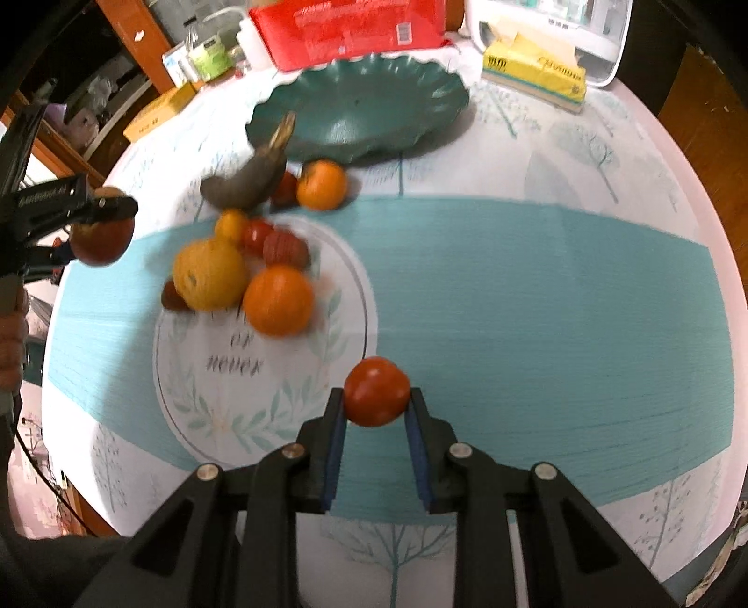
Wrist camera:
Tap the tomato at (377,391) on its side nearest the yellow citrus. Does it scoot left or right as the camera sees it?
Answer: Right
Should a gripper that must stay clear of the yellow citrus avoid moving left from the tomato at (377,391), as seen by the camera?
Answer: Yes
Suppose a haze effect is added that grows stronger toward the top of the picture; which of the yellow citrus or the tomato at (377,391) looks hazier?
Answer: The yellow citrus
